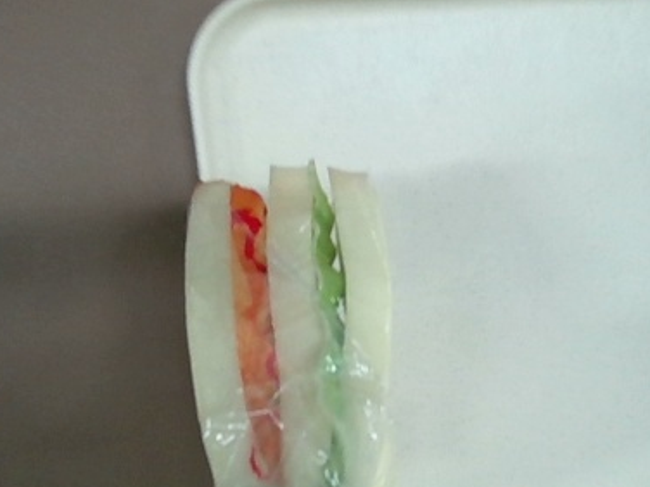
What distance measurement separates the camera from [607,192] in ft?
0.918

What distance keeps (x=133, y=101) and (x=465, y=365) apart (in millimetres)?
175

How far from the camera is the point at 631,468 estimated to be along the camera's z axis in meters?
0.299

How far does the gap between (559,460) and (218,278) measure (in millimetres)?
222

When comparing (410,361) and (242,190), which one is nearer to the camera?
(242,190)

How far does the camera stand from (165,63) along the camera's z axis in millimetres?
270

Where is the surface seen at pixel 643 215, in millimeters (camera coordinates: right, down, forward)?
(140, -13, 282)

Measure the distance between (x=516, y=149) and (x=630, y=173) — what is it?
52 mm

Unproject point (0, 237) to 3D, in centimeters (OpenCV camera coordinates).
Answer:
(-12.7, -0.2, 27.9)

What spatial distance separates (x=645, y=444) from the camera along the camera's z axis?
0.297 meters

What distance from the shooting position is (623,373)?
0.958ft

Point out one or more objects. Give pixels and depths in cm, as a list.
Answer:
- sandwich [293, 351]: 13.5 cm

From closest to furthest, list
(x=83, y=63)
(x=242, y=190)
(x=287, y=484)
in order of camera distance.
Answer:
(x=287, y=484), (x=242, y=190), (x=83, y=63)

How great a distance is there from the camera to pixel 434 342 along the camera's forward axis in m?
0.287

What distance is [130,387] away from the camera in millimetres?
289

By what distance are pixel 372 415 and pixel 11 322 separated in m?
0.202

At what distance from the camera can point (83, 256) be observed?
0.920ft

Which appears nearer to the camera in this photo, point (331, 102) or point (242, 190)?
point (242, 190)
